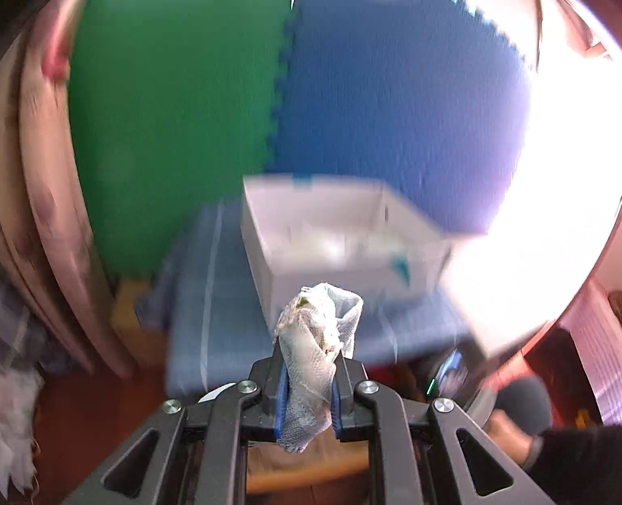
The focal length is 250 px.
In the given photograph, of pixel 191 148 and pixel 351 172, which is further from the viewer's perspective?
pixel 351 172

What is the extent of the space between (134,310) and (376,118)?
0.852m

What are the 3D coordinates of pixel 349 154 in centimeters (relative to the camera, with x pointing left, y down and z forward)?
(-10.3, -26.5, 62.6)

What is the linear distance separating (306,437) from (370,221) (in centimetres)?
50.2

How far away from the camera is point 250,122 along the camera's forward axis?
20.43 inches

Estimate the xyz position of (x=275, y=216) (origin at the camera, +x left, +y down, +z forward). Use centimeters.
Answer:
(6.7, -6.8, 46.2)

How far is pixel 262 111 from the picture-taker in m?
0.507

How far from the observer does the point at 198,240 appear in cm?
47.5

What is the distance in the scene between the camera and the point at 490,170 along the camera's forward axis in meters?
0.731

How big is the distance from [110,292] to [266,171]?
0.635 m

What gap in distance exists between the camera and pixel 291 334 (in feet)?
0.308

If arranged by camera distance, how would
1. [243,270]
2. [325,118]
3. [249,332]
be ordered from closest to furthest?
1. [249,332]
2. [243,270]
3. [325,118]

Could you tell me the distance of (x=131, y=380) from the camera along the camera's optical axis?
23.35 inches

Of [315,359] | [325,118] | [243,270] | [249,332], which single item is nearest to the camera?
[315,359]

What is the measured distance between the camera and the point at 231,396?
0.224 ft

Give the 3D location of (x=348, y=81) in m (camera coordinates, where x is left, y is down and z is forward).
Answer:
(-0.090, -0.413, 0.488)

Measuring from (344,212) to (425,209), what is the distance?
1.425 ft

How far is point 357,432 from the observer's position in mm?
61

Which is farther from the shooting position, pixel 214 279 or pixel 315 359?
pixel 214 279

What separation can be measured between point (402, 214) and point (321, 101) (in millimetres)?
330

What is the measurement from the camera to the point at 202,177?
1.858 ft

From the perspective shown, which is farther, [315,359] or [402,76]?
[402,76]

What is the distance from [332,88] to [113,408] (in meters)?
1.130
